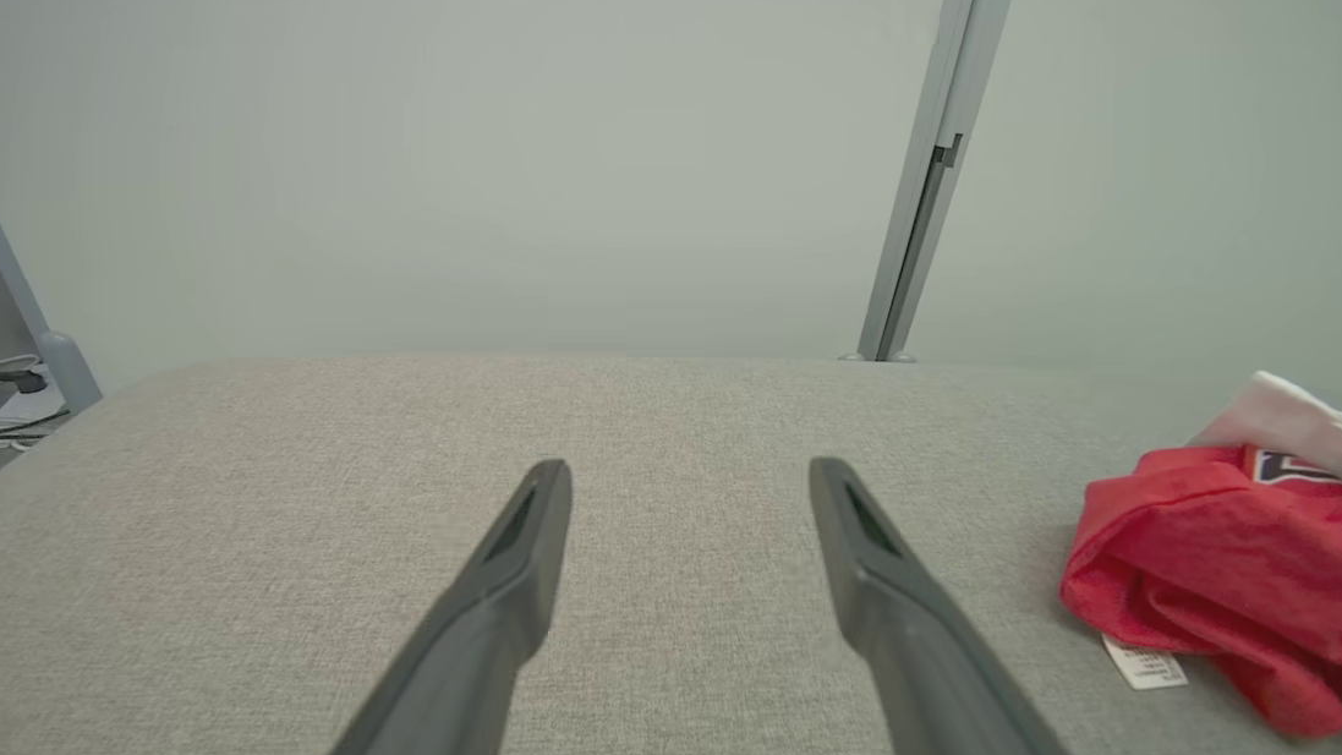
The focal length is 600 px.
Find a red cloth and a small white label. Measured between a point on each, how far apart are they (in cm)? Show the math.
Red cloth: pixel (1267, 569), depth ≈ 19.9 cm
Small white label: pixel (1148, 667), depth ≈ 23.0 cm
Offset across the image ≈ 4.9 cm
Depth offset = 23.0 - 19.9 = 3.1 cm
Distance = √(offset across the image² + depth offset²) = √(4.9² + 3.1²) = 5.8 cm
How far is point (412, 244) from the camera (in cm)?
65.7
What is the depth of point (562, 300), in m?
0.707
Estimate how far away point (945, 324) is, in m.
0.779
